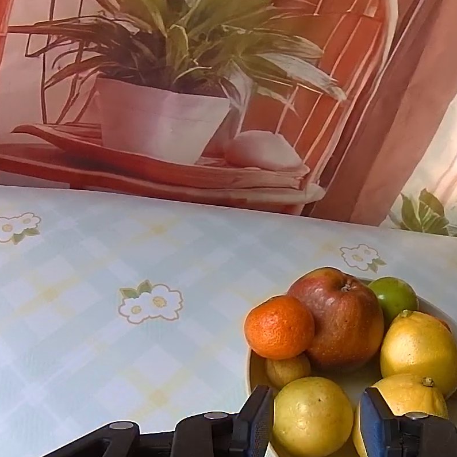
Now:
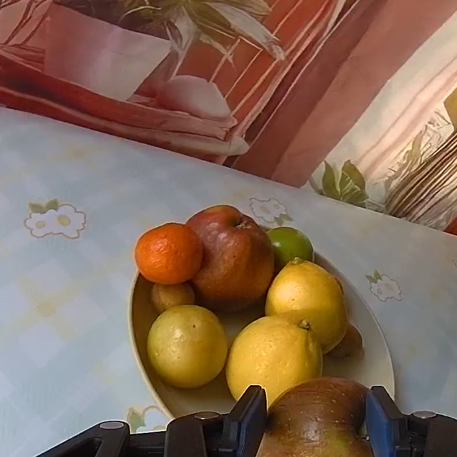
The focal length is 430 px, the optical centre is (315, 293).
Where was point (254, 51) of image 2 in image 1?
[314, 96]
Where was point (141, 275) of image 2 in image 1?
[254, 352]
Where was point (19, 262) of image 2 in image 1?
[122, 353]
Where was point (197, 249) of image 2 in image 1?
[309, 321]
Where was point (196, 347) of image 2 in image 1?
[325, 421]
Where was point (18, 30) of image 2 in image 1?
[67, 109]
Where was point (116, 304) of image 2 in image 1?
[230, 382]
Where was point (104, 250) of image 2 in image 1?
[207, 327]
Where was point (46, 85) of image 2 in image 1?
[108, 160]
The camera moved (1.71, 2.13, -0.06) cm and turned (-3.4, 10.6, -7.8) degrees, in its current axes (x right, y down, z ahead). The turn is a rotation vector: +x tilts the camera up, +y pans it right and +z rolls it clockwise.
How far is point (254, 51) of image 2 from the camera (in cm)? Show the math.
Same point in image 1: (314, 96)
Lens distortion: too large to triangulate
Depth by eye ≈ 37.4 cm
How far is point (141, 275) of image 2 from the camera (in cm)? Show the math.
Same point in image 1: (254, 352)
Lens distortion: too large to triangulate
Depth by eye ≈ 22.5 cm
